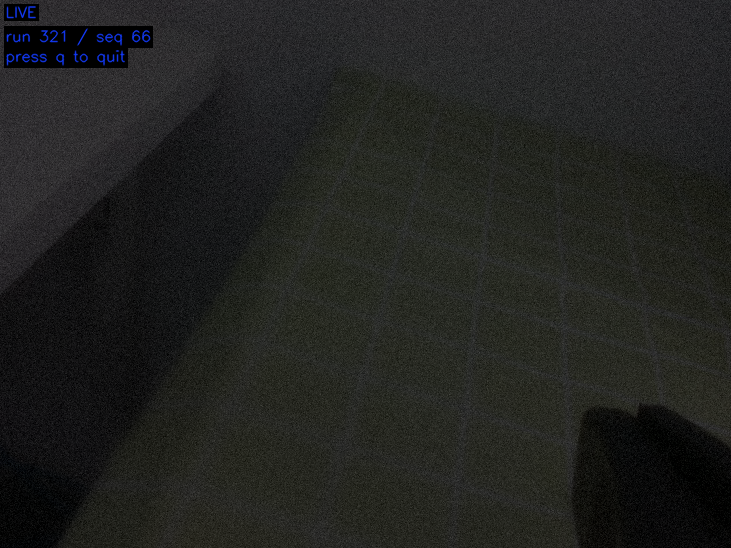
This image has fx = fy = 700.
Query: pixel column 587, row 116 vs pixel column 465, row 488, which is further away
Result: Pixel column 587, row 116
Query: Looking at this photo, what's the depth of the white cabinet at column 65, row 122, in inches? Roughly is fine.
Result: ~18 inches
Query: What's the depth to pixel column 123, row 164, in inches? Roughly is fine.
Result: ~19 inches
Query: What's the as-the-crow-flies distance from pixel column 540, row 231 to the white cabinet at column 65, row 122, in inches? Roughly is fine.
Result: ~12 inches
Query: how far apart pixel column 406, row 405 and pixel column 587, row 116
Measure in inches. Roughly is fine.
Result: ~15 inches
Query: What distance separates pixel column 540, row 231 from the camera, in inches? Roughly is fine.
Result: ~18 inches
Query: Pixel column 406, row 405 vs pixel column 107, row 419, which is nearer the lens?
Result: Pixel column 406, row 405
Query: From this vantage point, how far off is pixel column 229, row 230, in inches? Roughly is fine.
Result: ~29 inches
